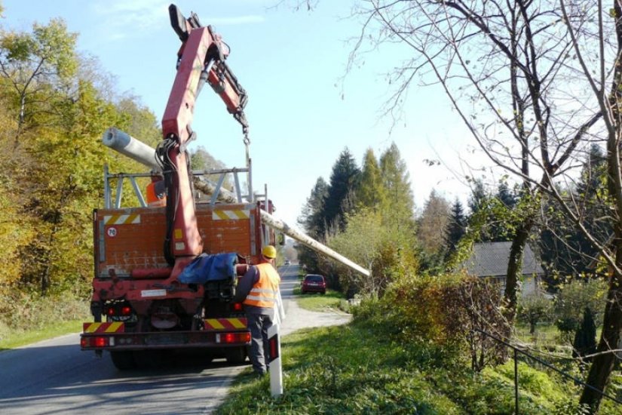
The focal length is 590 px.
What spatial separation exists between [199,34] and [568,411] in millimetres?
7894

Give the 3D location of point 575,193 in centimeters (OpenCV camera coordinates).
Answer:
(216, -11, 481)

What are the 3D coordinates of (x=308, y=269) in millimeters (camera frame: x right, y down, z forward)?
(-219, 6015, 56938)

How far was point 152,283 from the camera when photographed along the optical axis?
8.68 meters

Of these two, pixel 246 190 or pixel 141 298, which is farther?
pixel 246 190

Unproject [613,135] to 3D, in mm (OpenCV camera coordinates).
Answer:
(1786, -425, 3479)

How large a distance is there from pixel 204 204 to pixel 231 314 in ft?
5.84

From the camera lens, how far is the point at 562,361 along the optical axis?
11133 mm

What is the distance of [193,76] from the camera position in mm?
9375

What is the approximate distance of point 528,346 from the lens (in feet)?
21.9

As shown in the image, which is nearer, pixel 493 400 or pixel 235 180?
pixel 493 400

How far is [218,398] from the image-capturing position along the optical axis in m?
7.42

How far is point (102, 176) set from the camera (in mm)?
25016

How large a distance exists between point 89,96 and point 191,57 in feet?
59.9

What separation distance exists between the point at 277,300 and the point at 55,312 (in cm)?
1524

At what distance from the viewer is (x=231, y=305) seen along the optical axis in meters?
8.95

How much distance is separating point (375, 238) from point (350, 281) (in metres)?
3.45

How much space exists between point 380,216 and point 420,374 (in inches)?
1122

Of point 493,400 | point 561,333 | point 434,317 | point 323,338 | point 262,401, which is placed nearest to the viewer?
point 262,401

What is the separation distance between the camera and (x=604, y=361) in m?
7.39

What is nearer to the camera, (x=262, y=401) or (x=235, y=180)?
(x=262, y=401)

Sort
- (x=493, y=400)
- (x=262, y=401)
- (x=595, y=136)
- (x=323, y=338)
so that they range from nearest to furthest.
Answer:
1. (x=595, y=136)
2. (x=262, y=401)
3. (x=493, y=400)
4. (x=323, y=338)

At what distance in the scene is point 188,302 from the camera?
28.5 ft
